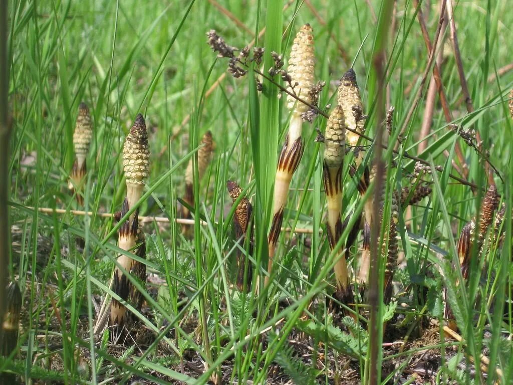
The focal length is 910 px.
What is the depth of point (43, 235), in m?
0.662
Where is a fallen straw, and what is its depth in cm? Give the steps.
Position in the image: (151, 218)
Edges: (25, 208), (321, 230)
Apparent size = sqrt((321 - 25)^2 + (230 - 208)^2) = 297 px
Physical size ≈ 22.0 cm
Distance from the camera = focal length * physical size / apparent size = 910 * 22.0 / 297 = 67.4 cm
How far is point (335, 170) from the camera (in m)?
0.510
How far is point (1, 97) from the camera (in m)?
0.384
